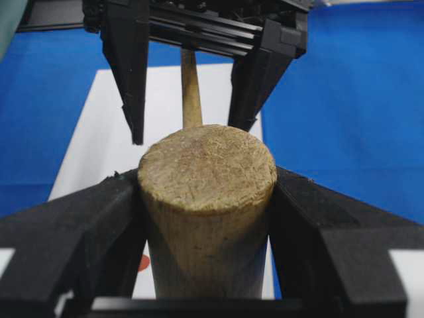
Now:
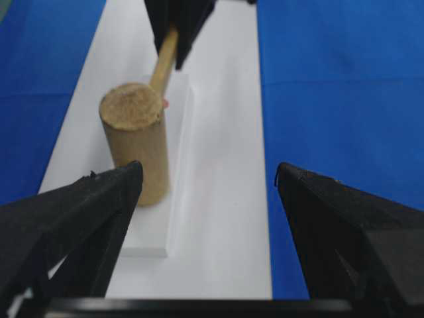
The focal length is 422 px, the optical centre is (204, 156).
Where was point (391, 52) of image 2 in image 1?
[411, 135]
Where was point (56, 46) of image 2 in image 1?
[38, 128]
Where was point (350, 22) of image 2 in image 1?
[362, 98]
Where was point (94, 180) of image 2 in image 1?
on the gripper
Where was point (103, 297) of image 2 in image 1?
on the gripper
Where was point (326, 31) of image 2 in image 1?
[336, 110]
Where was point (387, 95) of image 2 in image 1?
[412, 189]
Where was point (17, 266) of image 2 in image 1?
on the gripper
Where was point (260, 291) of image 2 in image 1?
out of view
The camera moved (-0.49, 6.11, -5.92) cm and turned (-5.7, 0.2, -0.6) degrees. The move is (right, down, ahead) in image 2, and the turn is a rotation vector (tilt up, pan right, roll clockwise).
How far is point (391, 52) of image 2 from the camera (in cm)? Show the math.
Match in image 1: (411, 135)
Lens distortion: small
With the camera's turn undone = (411, 135) rotated by (5.7, -0.2, 0.6) degrees = (412, 95)
Shift in y = 95 - 52 = 43 px
Pixels from centre = 95 - 156 = -61 px
Depth = (focal length * move down - pixels from centre * move ahead) / shift = (422 * 6.11 - (-61) * (-5.92)) / 43 = (2578.42 - 361.12) / 43 = 2217.3 / 43 = 51.6 cm
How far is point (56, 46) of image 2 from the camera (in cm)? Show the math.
Match in image 1: (38, 128)
Lens distortion: small
With the camera's turn undone = (38, 128) rotated by (5.7, -0.2, 0.6) degrees = (35, 84)
Shift in y = 84 - 46 = 38 px
Pixels from centre = 84 - 156 = -72 px
Depth = (focal length * move down - pixels from centre * move ahead) / shift = (422 * 6.11 - (-72) * (-5.92)) / 38 = (2578.42 - 426.24) / 38 = 2152.18 / 38 = 56.6 cm
